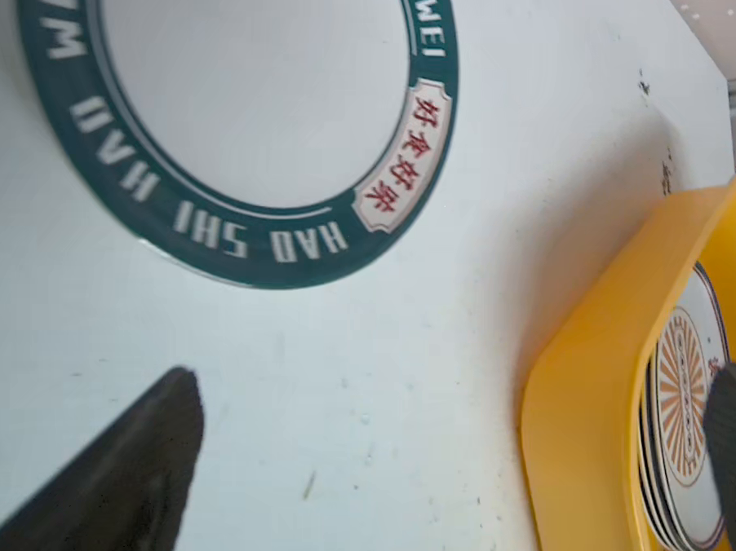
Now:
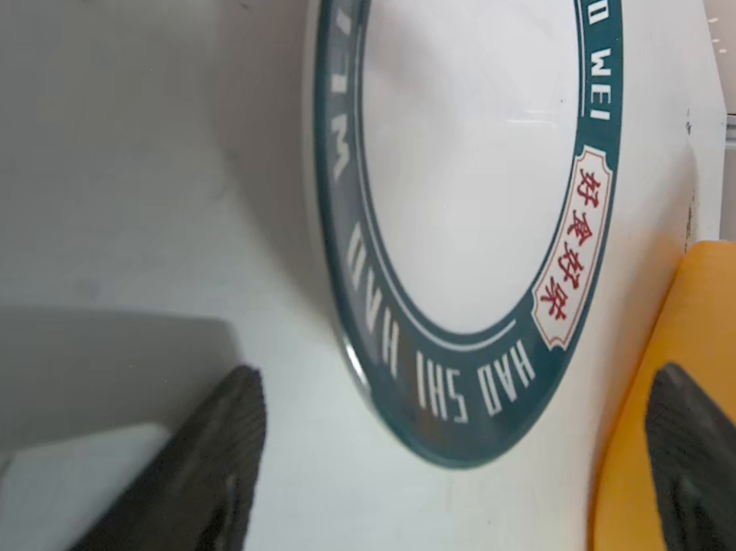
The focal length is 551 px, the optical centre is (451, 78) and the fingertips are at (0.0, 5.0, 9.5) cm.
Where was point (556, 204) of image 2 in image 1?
[387, 126]
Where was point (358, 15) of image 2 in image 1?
out of view
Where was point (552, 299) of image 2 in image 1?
[380, 197]
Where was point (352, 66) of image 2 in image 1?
out of view
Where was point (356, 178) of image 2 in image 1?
[91, 71]
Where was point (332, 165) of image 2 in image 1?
[48, 49]
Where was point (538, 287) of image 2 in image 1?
[364, 187]
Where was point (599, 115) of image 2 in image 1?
[432, 53]
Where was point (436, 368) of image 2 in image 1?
[210, 217]
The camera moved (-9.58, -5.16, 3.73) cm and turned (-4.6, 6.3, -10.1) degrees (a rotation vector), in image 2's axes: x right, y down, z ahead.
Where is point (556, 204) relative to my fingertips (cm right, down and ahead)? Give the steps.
Match in image 1: (387, 126)
Lens distortion: small
Corrected for the turn = (387, 126) rotated by (4.6, -6.3, 10.1) degrees = (321, 65)
Disparity in x = 321 - 556 = -235 px
Pixels from centre = 321 - 451 = -130 px
Depth = (focal length · move right - pixels from centre · move ahead) / disparity = (551 · (-9.58) - (-130) · 3.73) / (-235) = (-5278.58 - (-484.9)) / (-235) = -4793.68 / (-235) = 20.4 cm
Right of the camera ≈ 3.9 cm
Down from the camera ≈ 4.4 cm
From the fingertips = (right, down, depth) - fingertips = (3.9, 4.4, 20.4) - (0.0, 5.0, 9.5) = (3.9, -0.6, 10.9) cm
Between the fingers? no
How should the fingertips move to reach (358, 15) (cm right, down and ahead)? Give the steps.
Match in image 1: out of view, so can't triangulate
Estimated depth ≈ 10.5 cm
Right of the camera = (x - centre x) · depth / focal length = (358 - 451) · 10.5 / 551 = -1.8 cm
Down from the camera = (y - centre y) · depth / focal length = (15 - 78) · 10.5 / 551 = -1.2 cm
From the fingertips = (right, down, depth) - fingertips = (-1.8, -1.2, 10.5) - (0.0, 5.0, 9.5) = (-1.8, -6.2, 1.0) cm
Between the fingers? no
